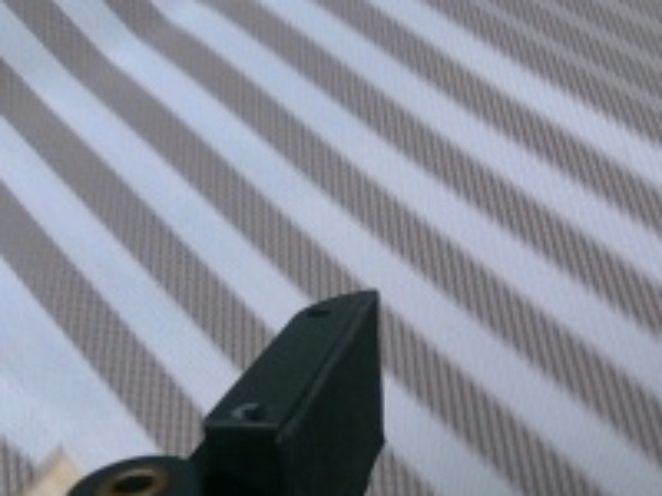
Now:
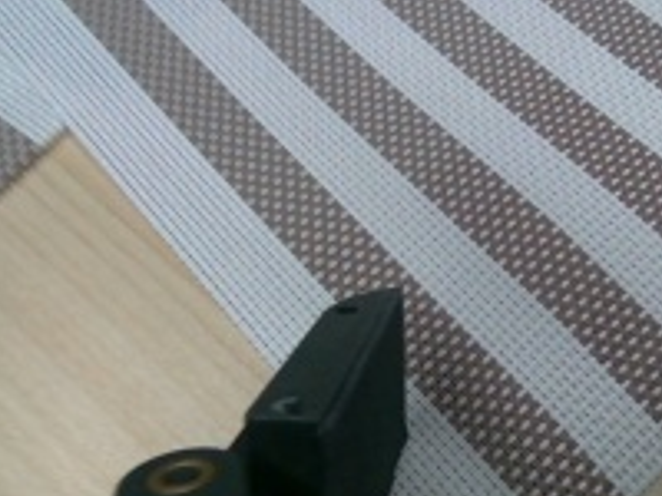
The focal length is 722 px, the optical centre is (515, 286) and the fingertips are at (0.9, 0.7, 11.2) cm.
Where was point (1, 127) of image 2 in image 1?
[5, 450]
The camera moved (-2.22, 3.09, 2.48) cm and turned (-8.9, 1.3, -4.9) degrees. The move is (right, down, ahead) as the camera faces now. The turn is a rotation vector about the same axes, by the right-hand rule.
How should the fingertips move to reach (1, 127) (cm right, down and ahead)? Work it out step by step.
Match in image 1: (5, 450)
Lens distortion: small
Without the rotation = (5, 450) rotated by (8.9, -1.3, 4.9) degrees = (-18, 293)
Parallax in y = 293 - 127 = 166 px
Pixels from centre = 293 - 286 = 7 px
Depth = (focal length × move down - pixels from centre × move ahead) / parallax = (722 × 3.09 - 7 × 2.48) / 166 = (2230.98 - 17.36) / 166 = 2213.62 / 166 = 13.3 cm
Right of the camera = (x - centre x) × depth / focal length = (1 - 515) × 13.3 / 722 = -9.5 cm
Down from the camera = (y - centre y) × depth / focal length = (127 - 286) × 13.3 / 722 = -2.9 cm
From the fingertips = (right, down, depth) - fingertips = (-9.5, -2.9, 13.3) - (0.9, 0.7, 11.2) = (-10.4, -3.6, 2.1) cm
Between the fingers? no
